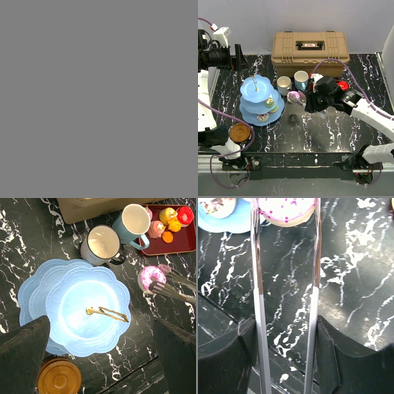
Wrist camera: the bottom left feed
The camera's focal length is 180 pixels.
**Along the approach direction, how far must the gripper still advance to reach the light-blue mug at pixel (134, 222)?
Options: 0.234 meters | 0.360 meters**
0.360 meters

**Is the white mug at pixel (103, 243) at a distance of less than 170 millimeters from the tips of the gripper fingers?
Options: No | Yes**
No

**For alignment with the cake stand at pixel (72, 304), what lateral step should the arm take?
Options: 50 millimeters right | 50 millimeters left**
50 millimeters left

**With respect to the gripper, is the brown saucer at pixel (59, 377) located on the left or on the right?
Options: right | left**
left

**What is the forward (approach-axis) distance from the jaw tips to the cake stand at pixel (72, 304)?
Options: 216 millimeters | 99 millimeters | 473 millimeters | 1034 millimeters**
99 millimeters

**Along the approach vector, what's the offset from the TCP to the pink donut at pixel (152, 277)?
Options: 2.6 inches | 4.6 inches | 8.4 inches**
8.4 inches

